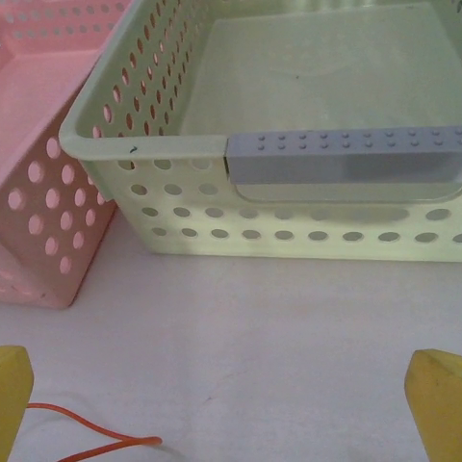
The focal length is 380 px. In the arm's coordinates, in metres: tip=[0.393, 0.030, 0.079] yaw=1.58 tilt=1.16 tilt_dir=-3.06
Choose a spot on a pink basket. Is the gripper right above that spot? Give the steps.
Pink basket: at (8, 218)
Where the gripper would land: (242, 427)
Error right in the picture ≈ -0.078 m
Error up in the picture ≈ 0.058 m
Picture right, in the arm's axes = (cos(yaw), sin(yaw)) = (cos(1.58), sin(1.58)) = (-0.009, 1.000)
Picture up, in the arm's axes = (-sin(yaw), cos(yaw)) = (-1.000, -0.009)
Move = error right × picture right + error up × picture up = -0.078 × (-0.009, 1.000) + 0.058 × (-1.000, -0.009) = (-0.057, -0.079) m
New position = tip + move = (0.393, 0.030) + (-0.057, -0.079) = (0.336, -0.049) m
Length of the move = √((-0.057)² + (-0.079)²) = 0.097 m
Lined up (within 0.02 m)? 0.097 ≥ 0.02, so no
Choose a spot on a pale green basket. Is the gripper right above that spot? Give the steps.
Pale green basket: at (193, 72)
Where the gripper would land: (242, 427)
Error right in the picture ≈ -0.028 m
Error up in the picture ≈ 0.251 m
Picture right, in the arm's axes = (cos(yaw), sin(yaw)) = (cos(1.58), sin(1.58)) = (-0.009, 1.000)
Picture up, in the arm's axes = (-sin(yaw), cos(yaw)) = (-1.000, -0.009)
Move = error right × picture right + error up × picture up = -0.028 × (-0.009, 1.000) + 0.251 × (-1.000, -0.009) = (-0.251, -0.030) m
New position = tip + move = (0.393, 0.030) + (-0.251, -0.030) = (0.142, 0.000) m
Length of the move = √((-0.251)² + (-0.030)²) = 0.253 m
Lined up (within 0.02 m)? 0.253 ≥ 0.02, so no
